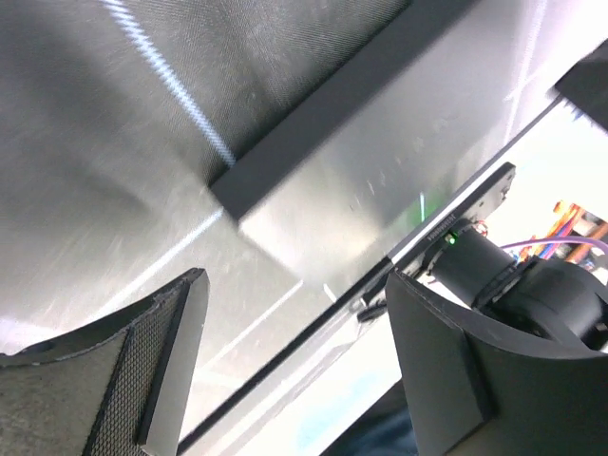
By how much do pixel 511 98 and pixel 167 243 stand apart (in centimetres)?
26.9

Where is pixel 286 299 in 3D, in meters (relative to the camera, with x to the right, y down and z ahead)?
(-0.013, 0.049, 0.264)

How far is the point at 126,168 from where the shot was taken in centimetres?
12.8

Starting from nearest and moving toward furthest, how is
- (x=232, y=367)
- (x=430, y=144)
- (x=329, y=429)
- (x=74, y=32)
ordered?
(x=74, y=32), (x=430, y=144), (x=232, y=367), (x=329, y=429)

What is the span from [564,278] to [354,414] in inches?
20.80

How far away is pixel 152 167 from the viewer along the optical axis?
5.28 inches

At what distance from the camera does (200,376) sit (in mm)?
256

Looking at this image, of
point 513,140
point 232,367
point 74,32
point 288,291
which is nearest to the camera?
point 74,32

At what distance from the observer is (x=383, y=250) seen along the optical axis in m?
0.318

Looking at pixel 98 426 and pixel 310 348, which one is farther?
pixel 310 348

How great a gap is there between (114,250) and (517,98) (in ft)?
0.984

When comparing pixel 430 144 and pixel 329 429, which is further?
pixel 329 429

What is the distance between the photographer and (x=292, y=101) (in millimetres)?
155

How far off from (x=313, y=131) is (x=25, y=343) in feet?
0.470

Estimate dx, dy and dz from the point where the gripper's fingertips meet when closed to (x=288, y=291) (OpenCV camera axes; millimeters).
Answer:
(-8, 24, 108)

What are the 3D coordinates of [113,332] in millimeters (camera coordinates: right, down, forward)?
(-44, 24, 85)

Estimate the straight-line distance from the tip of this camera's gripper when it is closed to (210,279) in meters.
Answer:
0.067

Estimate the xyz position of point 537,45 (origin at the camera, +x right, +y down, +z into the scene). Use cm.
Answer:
(16.0, -12.8, 25.5)

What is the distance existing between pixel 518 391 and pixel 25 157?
0.438 feet

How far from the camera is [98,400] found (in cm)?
6.9

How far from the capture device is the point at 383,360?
56.2cm

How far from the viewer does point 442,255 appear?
1.156 ft

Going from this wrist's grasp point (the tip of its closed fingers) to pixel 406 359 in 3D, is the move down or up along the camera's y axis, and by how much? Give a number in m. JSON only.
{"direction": "down", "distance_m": 0.025}

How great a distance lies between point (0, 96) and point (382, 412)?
0.968 m

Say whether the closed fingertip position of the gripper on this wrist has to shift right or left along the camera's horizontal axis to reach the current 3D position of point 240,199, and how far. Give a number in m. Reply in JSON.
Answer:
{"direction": "left", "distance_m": 0.022}

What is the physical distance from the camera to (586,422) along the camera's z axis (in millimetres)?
51
